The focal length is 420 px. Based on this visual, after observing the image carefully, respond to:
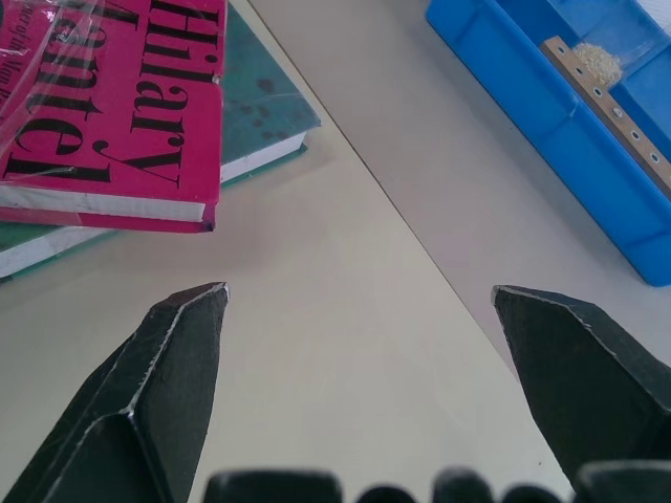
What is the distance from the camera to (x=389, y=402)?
0.746 feet

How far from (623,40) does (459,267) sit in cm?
37.1

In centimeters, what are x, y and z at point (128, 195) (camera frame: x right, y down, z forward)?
(-8.5, -2.4, 17.4)

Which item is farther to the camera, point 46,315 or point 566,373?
point 46,315

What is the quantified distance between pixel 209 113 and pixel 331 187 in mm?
98

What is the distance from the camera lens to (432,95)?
1.165 ft

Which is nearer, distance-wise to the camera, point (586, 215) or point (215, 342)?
point (215, 342)

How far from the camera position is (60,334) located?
18.8 cm

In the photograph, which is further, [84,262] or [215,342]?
[84,262]

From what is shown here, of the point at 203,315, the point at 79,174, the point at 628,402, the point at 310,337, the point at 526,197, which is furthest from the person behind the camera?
the point at 526,197

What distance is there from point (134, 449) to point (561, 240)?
0.35 metres

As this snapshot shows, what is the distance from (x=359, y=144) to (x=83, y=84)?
0.580 ft

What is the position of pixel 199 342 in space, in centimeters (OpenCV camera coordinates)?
(-2.6, 1.8, 8.1)

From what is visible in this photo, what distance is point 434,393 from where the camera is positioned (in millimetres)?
238

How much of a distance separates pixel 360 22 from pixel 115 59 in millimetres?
241

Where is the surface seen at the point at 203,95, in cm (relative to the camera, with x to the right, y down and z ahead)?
(-6.4, -7.9, 20.9)

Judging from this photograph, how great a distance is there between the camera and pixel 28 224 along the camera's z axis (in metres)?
0.18

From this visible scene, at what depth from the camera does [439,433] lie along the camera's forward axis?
0.23m

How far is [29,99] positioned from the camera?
17.6 cm

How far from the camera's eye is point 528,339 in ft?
0.29

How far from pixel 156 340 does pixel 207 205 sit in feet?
0.42

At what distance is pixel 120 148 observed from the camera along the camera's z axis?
18.1 cm

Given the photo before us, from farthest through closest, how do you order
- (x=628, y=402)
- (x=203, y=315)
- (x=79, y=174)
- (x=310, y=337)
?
1. (x=310, y=337)
2. (x=79, y=174)
3. (x=203, y=315)
4. (x=628, y=402)
